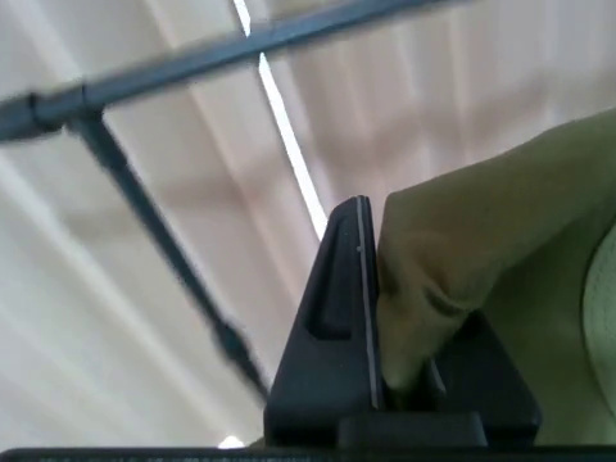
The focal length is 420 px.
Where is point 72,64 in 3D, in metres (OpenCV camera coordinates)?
(-0.273, -0.194, 0.512)

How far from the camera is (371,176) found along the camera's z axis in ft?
1.942

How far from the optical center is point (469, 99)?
52.2 cm

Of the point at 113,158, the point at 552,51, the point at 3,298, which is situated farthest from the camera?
the point at 3,298

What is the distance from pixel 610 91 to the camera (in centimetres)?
51.6

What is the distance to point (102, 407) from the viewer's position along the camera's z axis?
37.22 inches

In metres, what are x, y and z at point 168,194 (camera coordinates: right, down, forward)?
(-0.197, -0.053, 0.619)

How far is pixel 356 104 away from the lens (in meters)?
0.527

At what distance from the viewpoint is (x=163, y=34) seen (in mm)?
474

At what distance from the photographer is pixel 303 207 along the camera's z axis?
62.3cm

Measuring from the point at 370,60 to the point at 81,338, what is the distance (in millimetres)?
706

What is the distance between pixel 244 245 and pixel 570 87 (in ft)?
1.690

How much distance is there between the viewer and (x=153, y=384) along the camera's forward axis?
89.2 centimetres

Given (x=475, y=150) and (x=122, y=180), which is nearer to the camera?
(x=122, y=180)

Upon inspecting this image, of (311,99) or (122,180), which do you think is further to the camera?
(311,99)

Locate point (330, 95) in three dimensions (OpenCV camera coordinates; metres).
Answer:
(0.029, -0.170, 0.522)

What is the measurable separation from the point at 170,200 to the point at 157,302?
217 mm

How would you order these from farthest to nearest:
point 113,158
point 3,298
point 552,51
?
1. point 3,298
2. point 552,51
3. point 113,158

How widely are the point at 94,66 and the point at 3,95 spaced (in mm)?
109

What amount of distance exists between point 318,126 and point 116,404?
2.557 feet

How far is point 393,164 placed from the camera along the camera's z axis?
57.7 cm

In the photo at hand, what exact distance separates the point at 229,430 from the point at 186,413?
0.422 ft

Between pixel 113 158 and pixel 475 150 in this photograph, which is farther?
pixel 475 150
